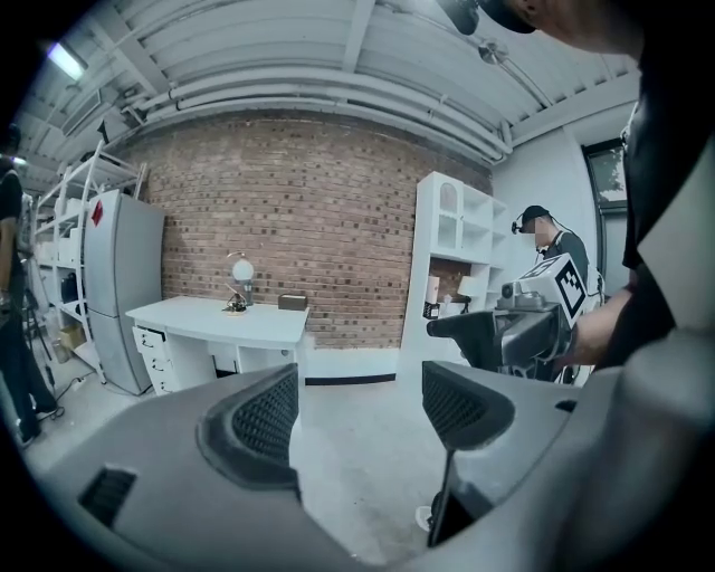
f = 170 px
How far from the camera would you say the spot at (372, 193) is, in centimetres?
133.4 cm.
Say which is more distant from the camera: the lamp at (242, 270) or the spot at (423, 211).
The spot at (423, 211).
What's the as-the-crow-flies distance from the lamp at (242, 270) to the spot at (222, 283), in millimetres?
494 mm.
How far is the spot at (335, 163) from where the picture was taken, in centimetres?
123.3 cm.
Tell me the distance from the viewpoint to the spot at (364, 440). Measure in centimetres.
89.3 cm.
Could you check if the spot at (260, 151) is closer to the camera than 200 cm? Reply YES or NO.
YES.
